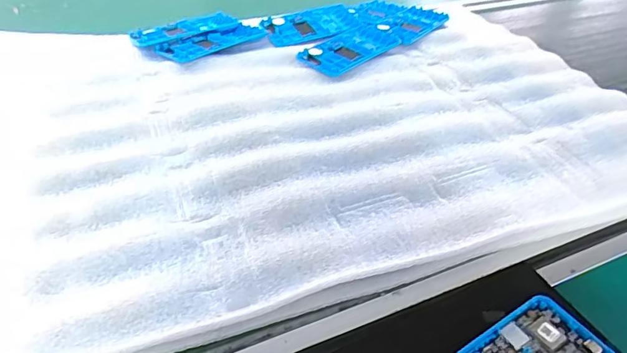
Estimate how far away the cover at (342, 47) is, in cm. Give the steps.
Edges: (310, 67), (391, 32)
Physical span ≈ 10.0 cm
Span in the image = √((391 − 310)² + (67 − 32)²) = 88 px
Focal length ≈ 480 px
Distance from the camera = focal length × physical span ÷ span in the image = 480 × 10.0 ÷ 88 = 54.5 cm
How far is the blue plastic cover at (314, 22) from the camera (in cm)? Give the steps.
Edges: (268, 37), (356, 19)
Physical span ≈ 11.2 cm
Span in the image = √((356 − 268)² + (37 − 19)²) = 90 px
Distance from the camera = focal length × physical span ÷ span in the image = 480 × 11.2 ÷ 90 = 59.7 cm
